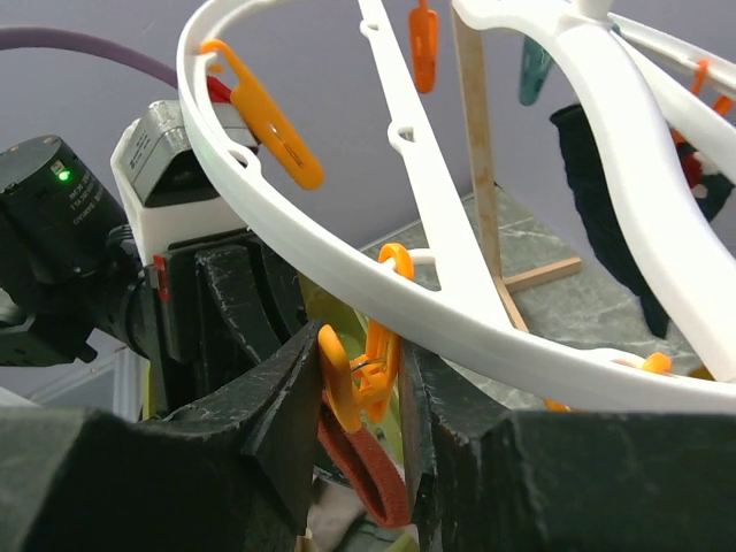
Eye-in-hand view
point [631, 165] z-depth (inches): 6
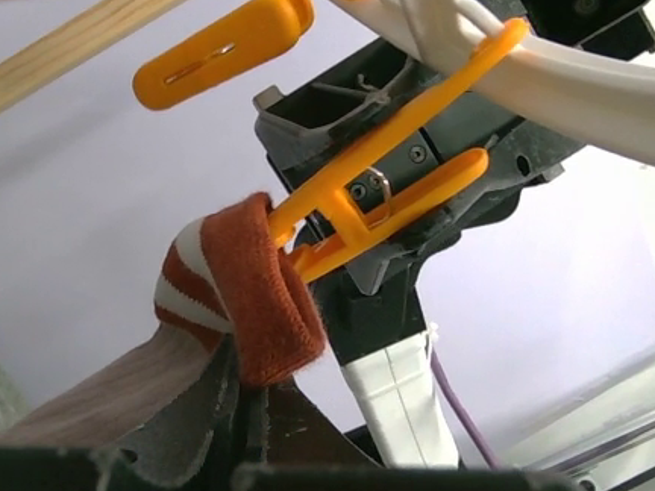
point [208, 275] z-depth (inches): 5
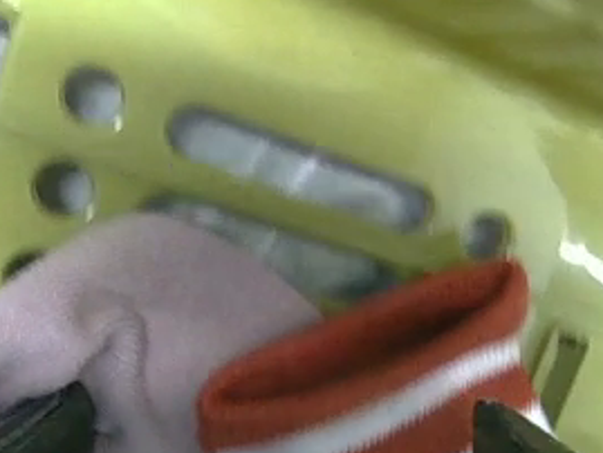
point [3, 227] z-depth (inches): 6
